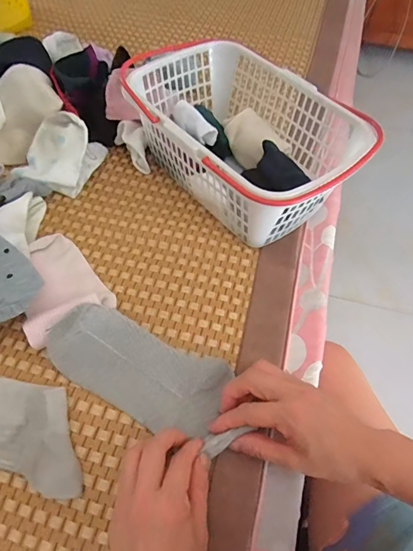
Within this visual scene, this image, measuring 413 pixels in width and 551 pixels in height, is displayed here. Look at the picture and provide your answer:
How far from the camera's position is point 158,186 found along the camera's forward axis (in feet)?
1.79

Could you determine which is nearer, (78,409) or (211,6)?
(78,409)

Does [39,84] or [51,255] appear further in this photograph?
[39,84]

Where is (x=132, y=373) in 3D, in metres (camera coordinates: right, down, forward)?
(-0.071, 0.094, 0.385)

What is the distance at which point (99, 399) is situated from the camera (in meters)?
0.38

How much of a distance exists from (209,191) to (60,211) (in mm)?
197

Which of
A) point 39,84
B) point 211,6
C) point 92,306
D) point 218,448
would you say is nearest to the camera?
point 218,448

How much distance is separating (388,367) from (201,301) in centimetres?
79.0

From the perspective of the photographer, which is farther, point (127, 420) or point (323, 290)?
point (323, 290)

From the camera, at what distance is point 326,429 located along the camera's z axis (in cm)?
32.1

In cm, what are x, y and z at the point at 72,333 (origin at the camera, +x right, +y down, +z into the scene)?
(-12.8, 5.6, 38.4)

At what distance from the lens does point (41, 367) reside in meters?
0.40

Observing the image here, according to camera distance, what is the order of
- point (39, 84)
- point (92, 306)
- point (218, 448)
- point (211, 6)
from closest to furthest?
point (218, 448)
point (92, 306)
point (39, 84)
point (211, 6)

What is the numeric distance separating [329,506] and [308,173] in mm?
412

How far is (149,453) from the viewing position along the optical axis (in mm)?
315

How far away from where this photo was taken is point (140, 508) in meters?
0.29

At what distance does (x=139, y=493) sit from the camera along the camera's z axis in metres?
0.29

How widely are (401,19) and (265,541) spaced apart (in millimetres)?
1885

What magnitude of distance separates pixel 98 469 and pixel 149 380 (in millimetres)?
86

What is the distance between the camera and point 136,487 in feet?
0.98

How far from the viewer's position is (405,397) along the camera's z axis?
3.310 ft

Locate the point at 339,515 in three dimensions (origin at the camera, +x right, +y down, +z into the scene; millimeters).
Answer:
(149, 269, 450)

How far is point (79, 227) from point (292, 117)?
1.014 ft
